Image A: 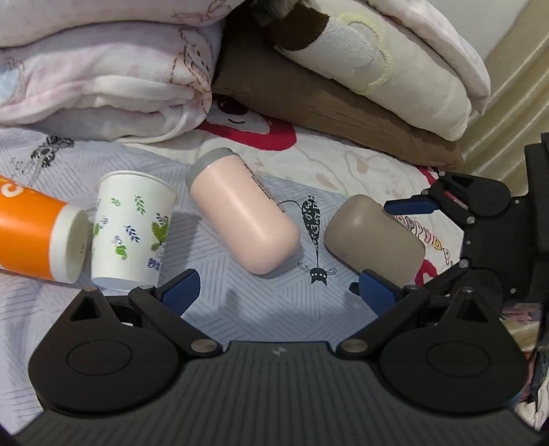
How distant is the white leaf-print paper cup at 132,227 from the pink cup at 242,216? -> They're about 9.1cm apart.
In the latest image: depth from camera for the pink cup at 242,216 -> Roughly 21.3cm.
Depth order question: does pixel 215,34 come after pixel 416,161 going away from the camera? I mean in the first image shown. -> No
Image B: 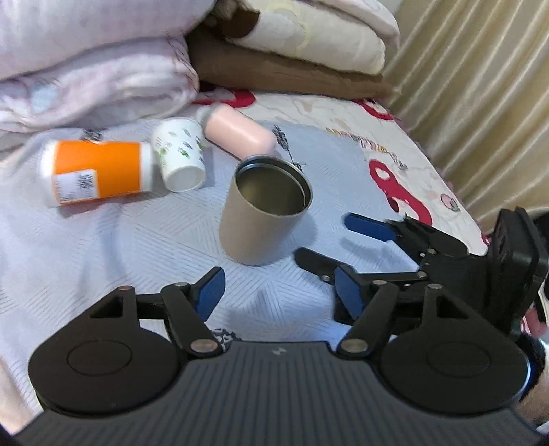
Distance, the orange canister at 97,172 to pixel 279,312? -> roughly 25.0cm
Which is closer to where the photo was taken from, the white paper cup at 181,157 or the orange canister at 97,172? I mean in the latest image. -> Should be the orange canister.
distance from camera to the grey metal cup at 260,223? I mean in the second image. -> Around 22.0cm.
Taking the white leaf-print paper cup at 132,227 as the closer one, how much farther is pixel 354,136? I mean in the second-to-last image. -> Pixel 354,136 is 31.8cm farther back.
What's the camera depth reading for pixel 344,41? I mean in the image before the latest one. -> Depth: 29.5cm.
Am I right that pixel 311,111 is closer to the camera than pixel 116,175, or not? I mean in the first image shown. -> No
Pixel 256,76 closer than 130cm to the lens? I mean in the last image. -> Yes
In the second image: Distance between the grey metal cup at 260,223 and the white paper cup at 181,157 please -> roughly 13.7cm
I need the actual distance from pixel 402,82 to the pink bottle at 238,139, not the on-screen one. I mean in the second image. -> I'd say 114.2cm.
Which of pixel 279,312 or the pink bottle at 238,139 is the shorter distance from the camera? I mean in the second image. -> Pixel 279,312.
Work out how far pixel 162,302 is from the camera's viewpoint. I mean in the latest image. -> It's 8.3cm away.
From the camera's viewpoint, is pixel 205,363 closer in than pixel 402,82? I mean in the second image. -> Yes
